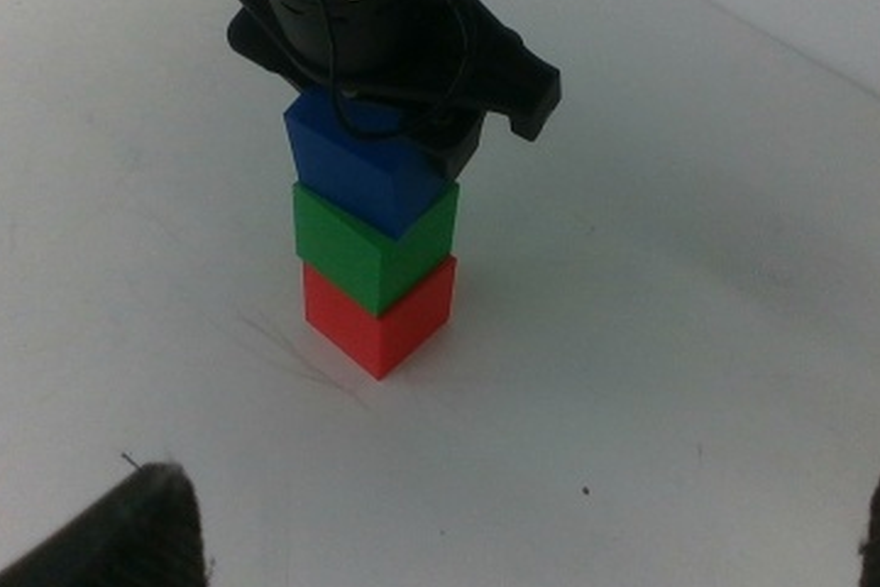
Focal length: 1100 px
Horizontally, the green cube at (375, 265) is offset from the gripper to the left.
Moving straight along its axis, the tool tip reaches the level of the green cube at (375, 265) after 320 millimetres.
